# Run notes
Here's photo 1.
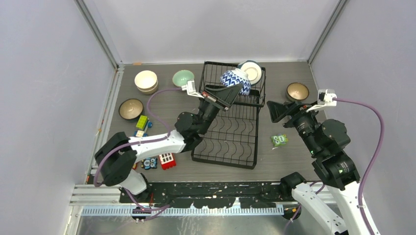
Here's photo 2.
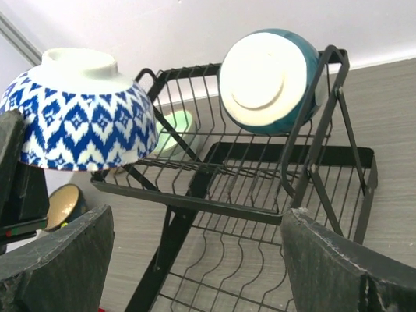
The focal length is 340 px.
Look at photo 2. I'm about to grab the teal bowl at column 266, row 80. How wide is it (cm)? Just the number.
9.2

